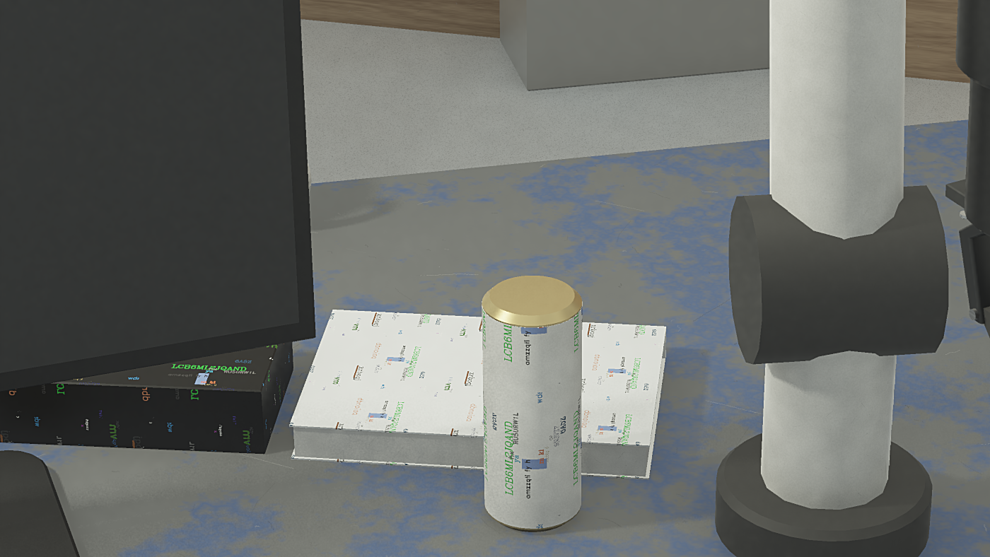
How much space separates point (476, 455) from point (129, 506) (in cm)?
19.6

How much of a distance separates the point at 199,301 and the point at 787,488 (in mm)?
326

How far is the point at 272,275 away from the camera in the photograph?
1.40 metres

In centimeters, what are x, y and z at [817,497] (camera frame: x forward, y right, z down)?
(137.8, 16.9, 11.5)

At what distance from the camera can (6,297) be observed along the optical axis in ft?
4.43

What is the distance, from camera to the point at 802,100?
1.30 metres

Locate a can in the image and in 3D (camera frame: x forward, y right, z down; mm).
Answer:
(532, 402), at (1385, 20, 65)

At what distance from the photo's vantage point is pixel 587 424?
1.48m

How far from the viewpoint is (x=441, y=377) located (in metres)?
1.53

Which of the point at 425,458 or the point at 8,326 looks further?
the point at 425,458

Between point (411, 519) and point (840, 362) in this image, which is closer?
point (840, 362)

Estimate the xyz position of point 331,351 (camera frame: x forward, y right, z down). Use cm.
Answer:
(156.2, -9.7, 4.4)

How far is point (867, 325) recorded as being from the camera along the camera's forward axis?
1.32 m

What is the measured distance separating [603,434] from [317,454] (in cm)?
16.4

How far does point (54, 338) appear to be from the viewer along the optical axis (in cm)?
137.1

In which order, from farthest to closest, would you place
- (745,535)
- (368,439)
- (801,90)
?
(368,439) → (745,535) → (801,90)

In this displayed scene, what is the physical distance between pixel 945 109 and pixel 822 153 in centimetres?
272.9

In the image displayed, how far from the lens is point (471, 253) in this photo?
5.653 feet
